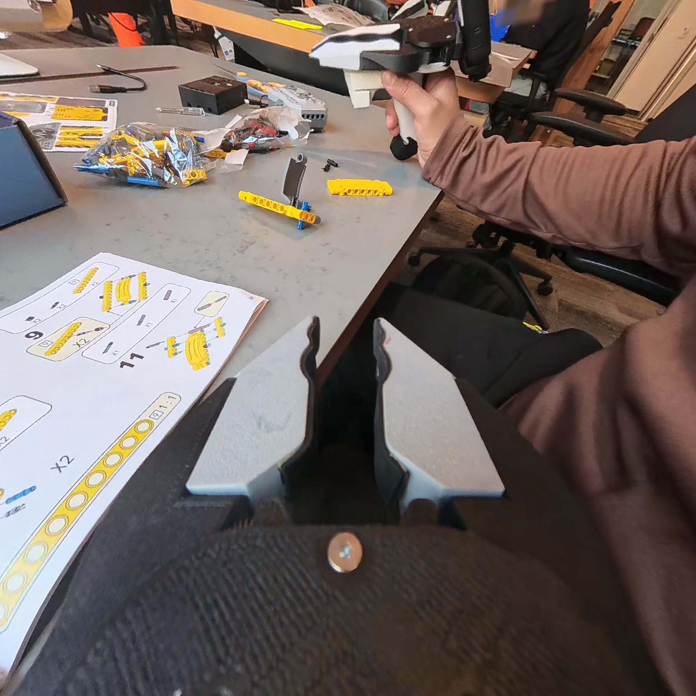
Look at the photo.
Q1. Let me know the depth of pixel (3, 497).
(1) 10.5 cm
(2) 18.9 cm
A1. 1

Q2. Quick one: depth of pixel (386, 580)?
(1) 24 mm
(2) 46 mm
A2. 2

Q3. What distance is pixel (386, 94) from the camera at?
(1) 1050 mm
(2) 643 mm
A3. 2

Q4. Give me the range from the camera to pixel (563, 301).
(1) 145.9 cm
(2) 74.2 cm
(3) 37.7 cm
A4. 1

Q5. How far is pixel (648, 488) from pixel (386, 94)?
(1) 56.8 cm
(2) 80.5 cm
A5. 2

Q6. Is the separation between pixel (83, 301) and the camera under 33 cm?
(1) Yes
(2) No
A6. 1

